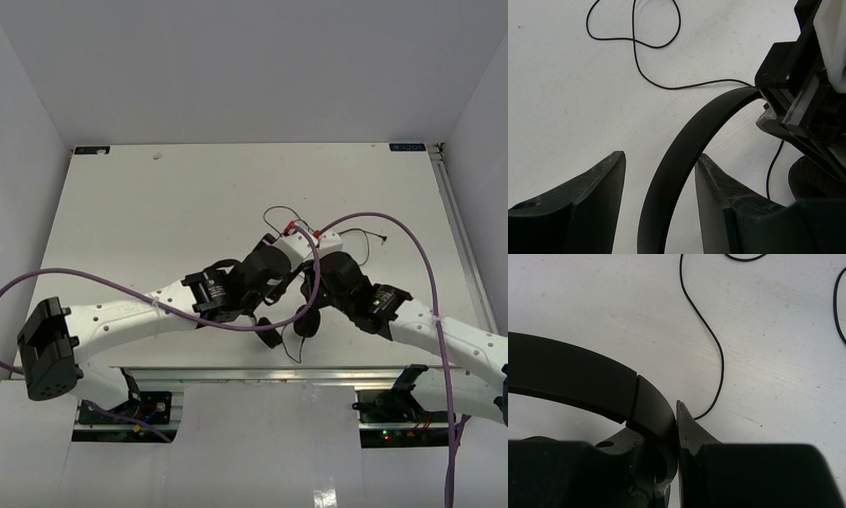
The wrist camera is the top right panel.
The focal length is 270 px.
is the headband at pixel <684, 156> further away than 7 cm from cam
yep
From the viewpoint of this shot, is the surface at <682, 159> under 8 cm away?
nope
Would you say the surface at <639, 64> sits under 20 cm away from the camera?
nope
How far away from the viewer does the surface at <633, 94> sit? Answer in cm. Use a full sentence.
In this image, the depth of the surface at <633, 94> is roughly 35.8 cm.
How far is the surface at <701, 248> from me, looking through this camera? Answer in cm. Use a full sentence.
The distance between the lens and the surface at <701, 248> is 30.9 cm.
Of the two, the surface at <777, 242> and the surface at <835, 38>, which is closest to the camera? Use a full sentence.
In the comparison between the surface at <777, 242> and the surface at <835, 38>, the closer to the camera is the surface at <777, 242>.
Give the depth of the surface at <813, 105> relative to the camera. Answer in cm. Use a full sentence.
The distance from the camera to the surface at <813, 105> is 9.2 cm.
